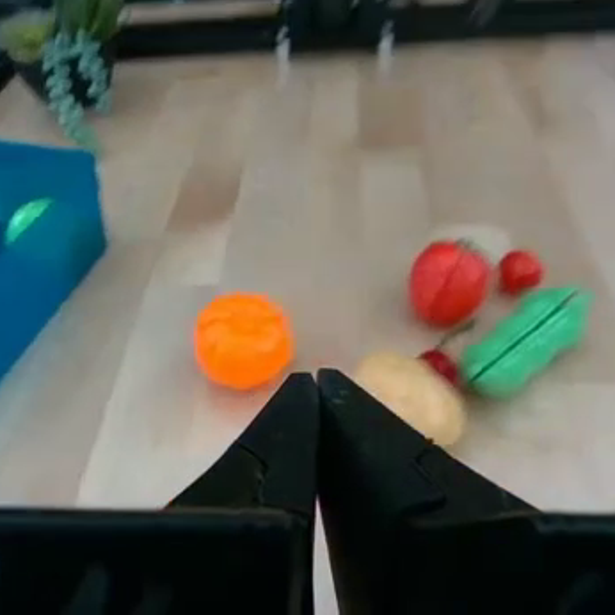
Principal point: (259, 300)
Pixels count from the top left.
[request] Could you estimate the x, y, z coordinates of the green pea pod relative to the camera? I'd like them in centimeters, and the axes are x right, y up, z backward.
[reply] (14.0, -1.5, -28.4)
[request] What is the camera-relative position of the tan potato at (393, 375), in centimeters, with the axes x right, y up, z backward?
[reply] (6.1, -3.4, -26.3)
